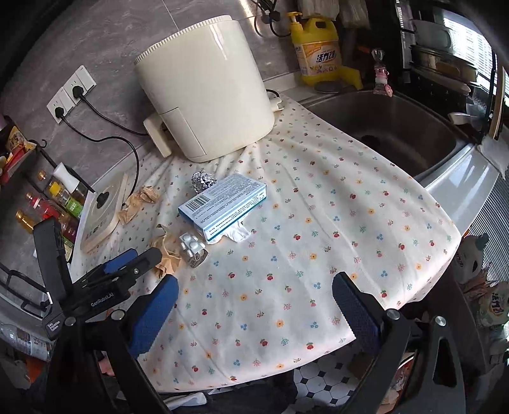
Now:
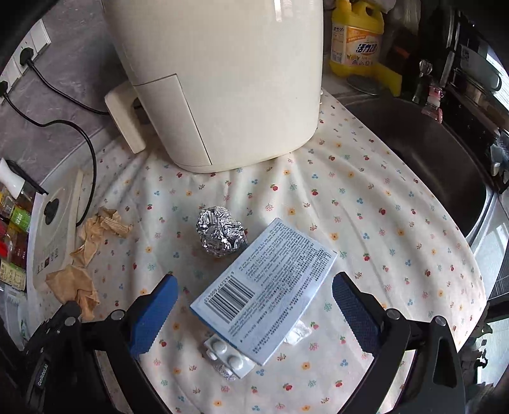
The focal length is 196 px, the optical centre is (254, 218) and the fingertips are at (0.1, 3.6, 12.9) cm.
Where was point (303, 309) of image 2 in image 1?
[233, 206]
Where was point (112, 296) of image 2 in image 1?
[141, 236]
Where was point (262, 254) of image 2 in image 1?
[220, 186]
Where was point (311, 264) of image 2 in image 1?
[246, 188]
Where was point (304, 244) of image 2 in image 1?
[245, 180]
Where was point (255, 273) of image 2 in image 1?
[213, 192]
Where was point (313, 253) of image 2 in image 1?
[249, 183]
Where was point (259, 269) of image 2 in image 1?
[216, 191]
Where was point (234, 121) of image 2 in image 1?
[212, 127]
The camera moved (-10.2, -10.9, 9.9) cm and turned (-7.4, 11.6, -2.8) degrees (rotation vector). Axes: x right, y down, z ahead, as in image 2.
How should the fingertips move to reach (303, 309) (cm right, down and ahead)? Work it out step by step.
Same point in image 1: (233, 206)
Lens distortion: too large to triangulate
Estimated depth ≈ 12.1 cm
Right of the camera ≈ 3.3 cm
Down from the camera ≈ 6.2 cm
Offset = (right, down, depth) - fingertips = (3.3, 6.2, 12.1) - (0.1, 3.6, 12.9) = (3.2, 2.6, -0.8) cm
Between the fingers? no
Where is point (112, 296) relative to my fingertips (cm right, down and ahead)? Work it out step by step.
Same point in image 1: (141, 236)
Lens distortion: too large to triangulate
Estimated depth ≈ 17.2 cm
Right of the camera ≈ -16.8 cm
Down from the camera ≈ 9.2 cm
Offset = (right, down, depth) - fingertips = (-16.8, 9.2, 17.2) - (0.1, 3.6, 12.9) = (-16.9, 5.6, 4.3) cm
Between the fingers? no
